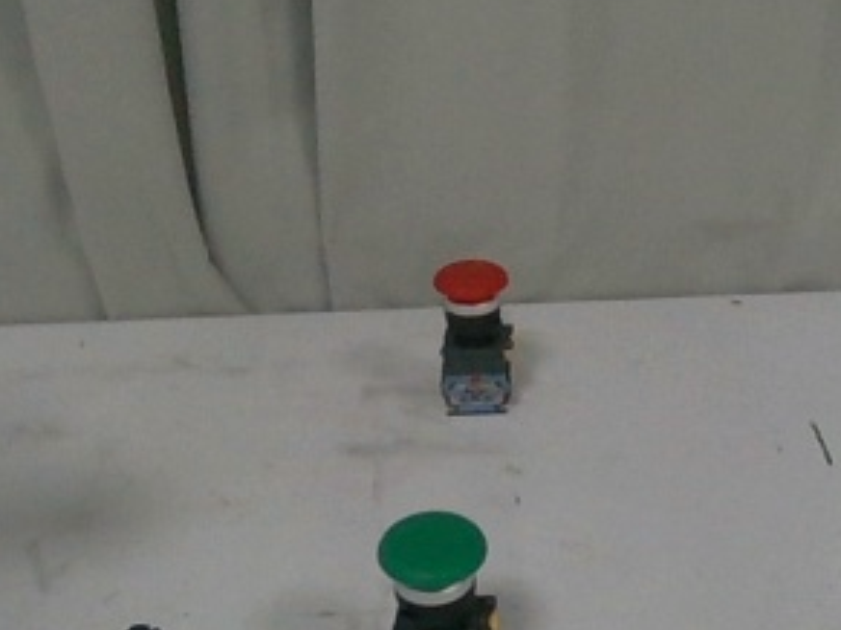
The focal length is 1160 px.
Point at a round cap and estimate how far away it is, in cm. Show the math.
Location: (432, 553)
Edges: (380, 551), (486, 551)
Size in pixels = 486 − 380 = 106 px
Actual size ≈ 3.7 cm
Distance = focal length × actual size / size in pixels = 1160 × 3.7 / 106 = 40.5 cm
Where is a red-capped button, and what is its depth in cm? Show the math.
Location: (463, 284)
Edges: (434, 283), (507, 283)
Size in pixels = 507 − 434 = 73 px
Actual size ≈ 3.6 cm
Distance = focal length × actual size / size in pixels = 1160 × 3.6 / 73 = 57.2 cm
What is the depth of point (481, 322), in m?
0.584
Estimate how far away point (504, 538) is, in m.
0.526
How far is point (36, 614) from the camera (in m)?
0.493
